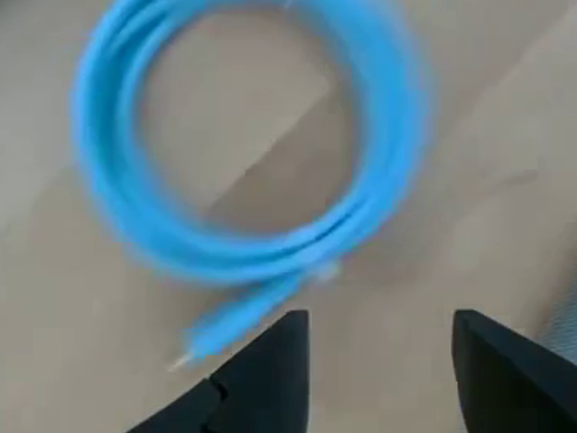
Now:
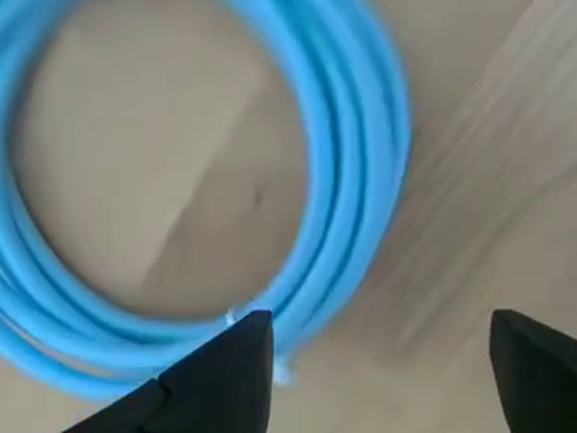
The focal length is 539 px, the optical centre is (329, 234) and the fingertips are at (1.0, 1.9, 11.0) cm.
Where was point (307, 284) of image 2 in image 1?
[341, 229]
